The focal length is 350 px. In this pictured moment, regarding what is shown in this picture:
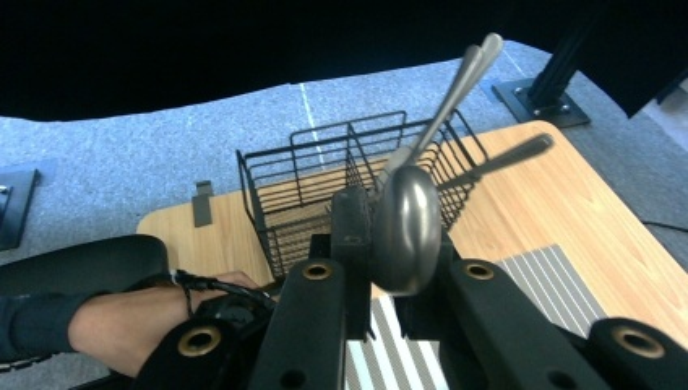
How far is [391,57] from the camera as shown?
123.6cm

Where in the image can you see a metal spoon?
(406,228)

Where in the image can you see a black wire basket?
[341,186]

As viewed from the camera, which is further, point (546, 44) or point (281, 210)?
point (546, 44)

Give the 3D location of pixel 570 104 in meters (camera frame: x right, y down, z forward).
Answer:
(0.951, -0.378, 1.458)

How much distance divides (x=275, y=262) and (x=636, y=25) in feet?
4.325

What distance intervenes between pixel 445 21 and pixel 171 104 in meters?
0.940

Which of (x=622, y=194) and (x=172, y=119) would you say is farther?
(x=172, y=119)

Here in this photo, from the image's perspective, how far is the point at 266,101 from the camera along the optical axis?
58.08 inches

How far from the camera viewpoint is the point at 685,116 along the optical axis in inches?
55.54

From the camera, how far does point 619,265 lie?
1.341ft

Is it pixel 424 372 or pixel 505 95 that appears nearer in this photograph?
pixel 424 372

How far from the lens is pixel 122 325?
24.6 cm

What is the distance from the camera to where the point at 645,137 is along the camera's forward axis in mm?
1404

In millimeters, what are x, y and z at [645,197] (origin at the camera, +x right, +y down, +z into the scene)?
(1067, 7, 1232)

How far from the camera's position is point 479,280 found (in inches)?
2.77

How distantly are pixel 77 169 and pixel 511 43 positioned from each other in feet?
6.476

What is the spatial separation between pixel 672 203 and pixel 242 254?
1509 millimetres

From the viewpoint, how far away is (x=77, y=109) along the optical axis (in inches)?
41.21
